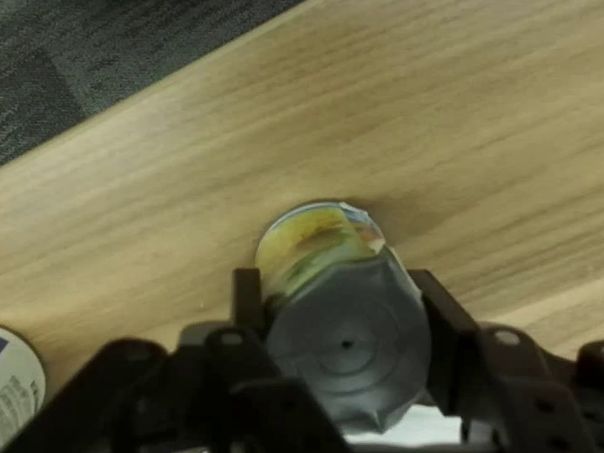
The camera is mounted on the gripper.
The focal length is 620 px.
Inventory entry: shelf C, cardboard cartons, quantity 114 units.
**Who's farther from the camera here, the light-brown wooden table at (x=168, y=186) or pixel (x=317, y=377)?**
The light-brown wooden table at (x=168, y=186)

**camera to pixel (x=107, y=318) distance pls
(Unit: cm)**
21.6 centimeters

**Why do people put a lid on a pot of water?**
A lid traps heat so the water boils sooner.

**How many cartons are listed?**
114 units

**How far is the light-brown wooden table at (x=168, y=186) from pixel (x=514, y=152), in cm?**
11.2 centimeters

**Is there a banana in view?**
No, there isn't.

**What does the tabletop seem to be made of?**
It seems to be made of wood or a wood-look laminate.

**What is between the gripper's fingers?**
A round-ended container with a colorful label.

